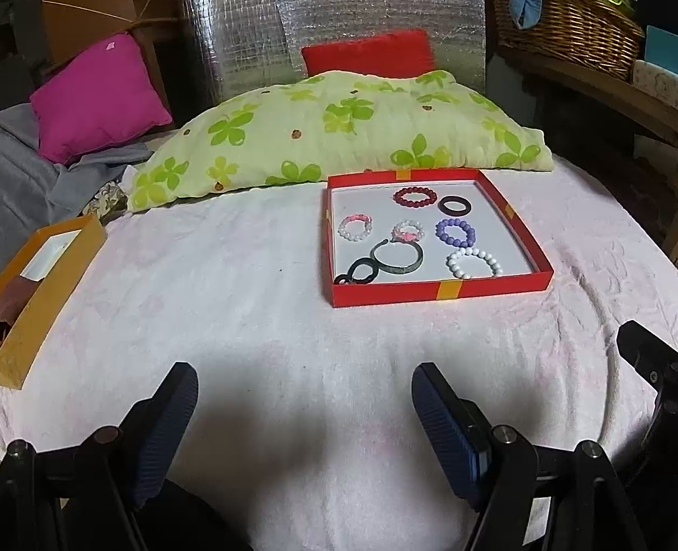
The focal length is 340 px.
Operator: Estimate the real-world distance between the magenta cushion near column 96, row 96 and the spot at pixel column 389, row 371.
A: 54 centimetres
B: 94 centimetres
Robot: B
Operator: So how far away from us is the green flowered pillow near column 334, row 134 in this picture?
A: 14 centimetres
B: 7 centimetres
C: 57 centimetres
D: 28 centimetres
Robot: C
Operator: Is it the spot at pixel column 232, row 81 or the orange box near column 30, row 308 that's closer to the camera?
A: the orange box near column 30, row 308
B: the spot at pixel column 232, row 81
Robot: A
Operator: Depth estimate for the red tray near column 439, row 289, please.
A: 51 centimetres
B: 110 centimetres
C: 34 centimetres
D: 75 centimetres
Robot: C
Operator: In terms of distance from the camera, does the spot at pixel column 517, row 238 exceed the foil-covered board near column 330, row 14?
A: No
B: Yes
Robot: A
